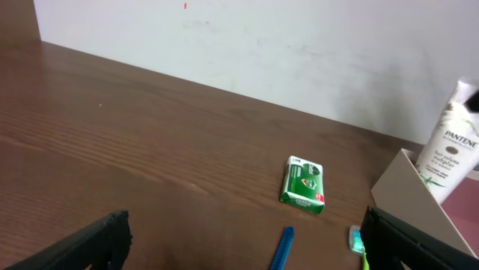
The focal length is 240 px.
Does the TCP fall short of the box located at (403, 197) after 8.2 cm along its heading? Yes
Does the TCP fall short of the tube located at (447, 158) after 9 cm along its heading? Yes
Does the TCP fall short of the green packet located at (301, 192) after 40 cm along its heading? No
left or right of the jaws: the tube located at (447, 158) right
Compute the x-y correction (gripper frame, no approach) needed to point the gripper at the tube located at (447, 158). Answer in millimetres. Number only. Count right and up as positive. 255, -84
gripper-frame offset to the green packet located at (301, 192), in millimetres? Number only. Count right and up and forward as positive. 83, -143, 193
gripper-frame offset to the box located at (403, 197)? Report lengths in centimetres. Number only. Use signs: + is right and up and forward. 22, -15, 19
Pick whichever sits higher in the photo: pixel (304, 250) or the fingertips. The fingertips
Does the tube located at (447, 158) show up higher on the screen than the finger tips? Yes
